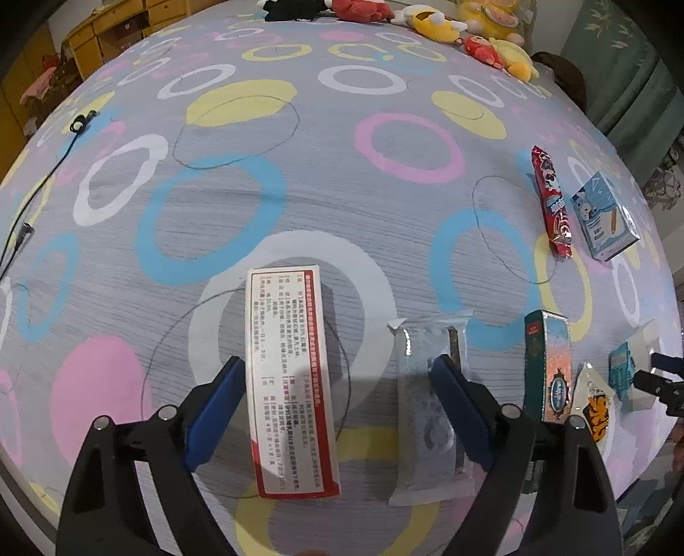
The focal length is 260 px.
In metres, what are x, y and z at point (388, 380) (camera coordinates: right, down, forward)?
(0.025, 0.046, 0.123)

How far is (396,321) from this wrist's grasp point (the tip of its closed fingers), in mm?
35

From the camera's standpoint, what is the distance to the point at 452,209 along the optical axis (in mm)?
170

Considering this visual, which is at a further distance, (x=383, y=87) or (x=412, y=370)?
(x=383, y=87)

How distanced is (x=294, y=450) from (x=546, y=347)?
0.153m

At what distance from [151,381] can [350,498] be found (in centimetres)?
11.8

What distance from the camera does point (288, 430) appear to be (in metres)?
0.087

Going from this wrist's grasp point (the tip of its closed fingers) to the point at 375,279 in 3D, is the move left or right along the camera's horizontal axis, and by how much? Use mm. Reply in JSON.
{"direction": "right", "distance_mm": 20}

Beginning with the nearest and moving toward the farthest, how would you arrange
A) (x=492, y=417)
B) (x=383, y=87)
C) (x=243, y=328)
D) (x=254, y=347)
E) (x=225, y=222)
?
(x=492, y=417) → (x=254, y=347) → (x=243, y=328) → (x=225, y=222) → (x=383, y=87)

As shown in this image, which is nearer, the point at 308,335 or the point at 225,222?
the point at 308,335

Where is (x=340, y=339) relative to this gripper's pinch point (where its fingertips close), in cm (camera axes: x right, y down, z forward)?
(0.1, -0.9, -0.2)

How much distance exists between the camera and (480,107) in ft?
0.852

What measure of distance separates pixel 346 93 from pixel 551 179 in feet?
0.735

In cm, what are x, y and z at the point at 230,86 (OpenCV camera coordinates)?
(-12.3, -22.6, 21.2)

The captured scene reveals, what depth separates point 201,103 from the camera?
19.6 centimetres

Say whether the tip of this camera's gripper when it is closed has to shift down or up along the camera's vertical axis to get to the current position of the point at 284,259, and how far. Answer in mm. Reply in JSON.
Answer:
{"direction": "up", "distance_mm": 50}

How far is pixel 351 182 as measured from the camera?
16.7cm

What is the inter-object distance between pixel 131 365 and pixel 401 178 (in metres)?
0.213

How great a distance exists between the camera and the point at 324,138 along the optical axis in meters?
0.183

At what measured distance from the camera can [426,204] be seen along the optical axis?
16.8 cm

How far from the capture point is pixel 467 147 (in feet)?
0.682

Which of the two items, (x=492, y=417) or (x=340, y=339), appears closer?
(x=492, y=417)

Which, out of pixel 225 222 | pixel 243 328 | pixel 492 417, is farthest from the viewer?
pixel 225 222

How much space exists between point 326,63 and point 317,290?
0.330 m

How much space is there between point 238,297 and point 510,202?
22.6 centimetres

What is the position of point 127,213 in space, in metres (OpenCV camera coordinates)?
(-0.156, -0.055, 0.141)

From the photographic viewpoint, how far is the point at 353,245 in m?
0.149
